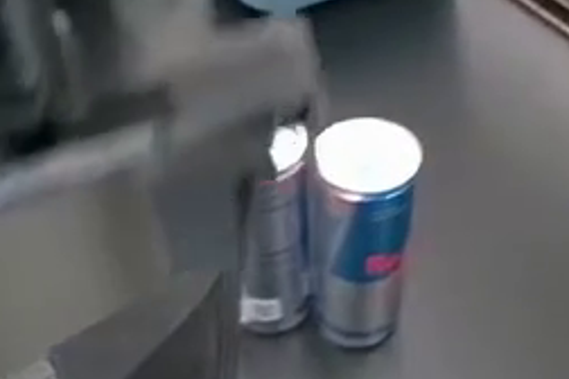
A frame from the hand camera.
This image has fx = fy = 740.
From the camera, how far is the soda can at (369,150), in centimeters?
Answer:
36.8 cm
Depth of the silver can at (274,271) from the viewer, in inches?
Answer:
16.1 in
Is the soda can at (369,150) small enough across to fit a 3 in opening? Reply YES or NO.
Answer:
YES
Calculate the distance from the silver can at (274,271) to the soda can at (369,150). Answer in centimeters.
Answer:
9.4 cm
